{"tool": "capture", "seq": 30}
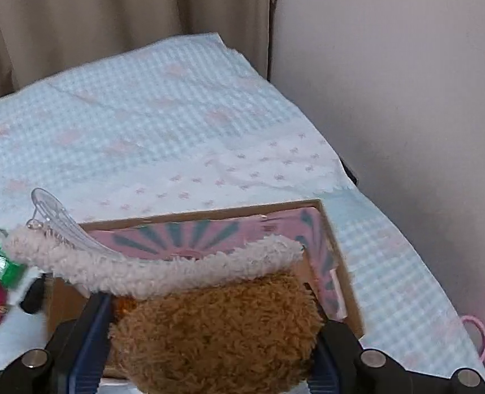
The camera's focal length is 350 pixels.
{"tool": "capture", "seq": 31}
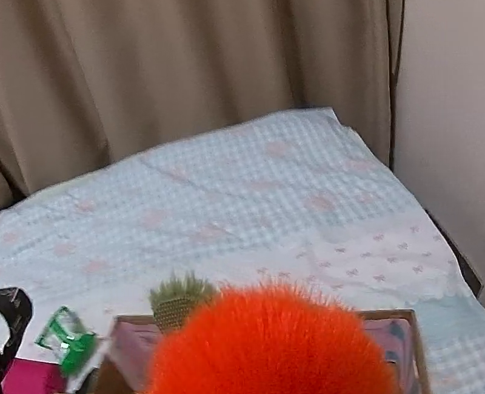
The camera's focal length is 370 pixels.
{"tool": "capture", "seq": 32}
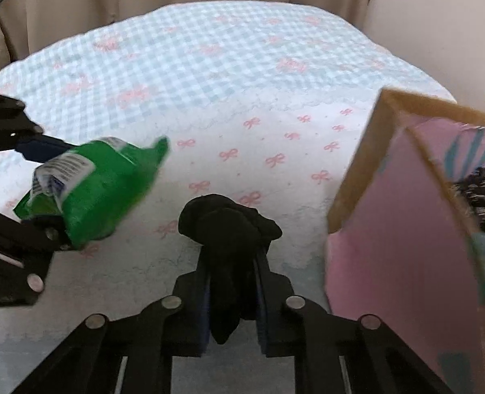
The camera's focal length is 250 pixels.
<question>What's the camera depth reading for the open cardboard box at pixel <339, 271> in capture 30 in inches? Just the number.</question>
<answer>13.6</answer>
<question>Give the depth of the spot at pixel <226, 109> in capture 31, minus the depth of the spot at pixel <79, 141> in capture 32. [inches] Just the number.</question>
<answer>27.1</answer>
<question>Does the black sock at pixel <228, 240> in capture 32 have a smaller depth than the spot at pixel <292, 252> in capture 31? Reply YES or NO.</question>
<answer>YES.</answer>
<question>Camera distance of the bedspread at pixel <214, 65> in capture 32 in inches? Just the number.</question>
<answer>11.0</answer>
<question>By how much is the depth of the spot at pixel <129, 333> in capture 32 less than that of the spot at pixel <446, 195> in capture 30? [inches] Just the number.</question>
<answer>19.1</answer>
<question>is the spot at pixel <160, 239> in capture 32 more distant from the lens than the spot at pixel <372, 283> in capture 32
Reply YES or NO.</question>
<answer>YES.</answer>
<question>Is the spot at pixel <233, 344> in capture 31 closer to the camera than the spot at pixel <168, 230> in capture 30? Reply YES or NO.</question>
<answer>YES.</answer>
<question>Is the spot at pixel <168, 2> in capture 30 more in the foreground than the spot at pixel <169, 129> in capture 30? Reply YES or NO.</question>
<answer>NO.</answer>
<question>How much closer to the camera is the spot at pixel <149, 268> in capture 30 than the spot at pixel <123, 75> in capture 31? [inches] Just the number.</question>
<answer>27.8</answer>
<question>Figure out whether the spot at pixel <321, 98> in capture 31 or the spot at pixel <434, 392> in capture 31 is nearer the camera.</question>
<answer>spot at pixel <434, 392> in capture 31</answer>
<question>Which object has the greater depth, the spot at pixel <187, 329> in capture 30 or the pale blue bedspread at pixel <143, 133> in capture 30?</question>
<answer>pale blue bedspread at pixel <143, 133> in capture 30</answer>
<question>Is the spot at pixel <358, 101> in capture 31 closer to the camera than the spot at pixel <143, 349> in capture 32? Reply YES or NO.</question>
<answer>NO.</answer>
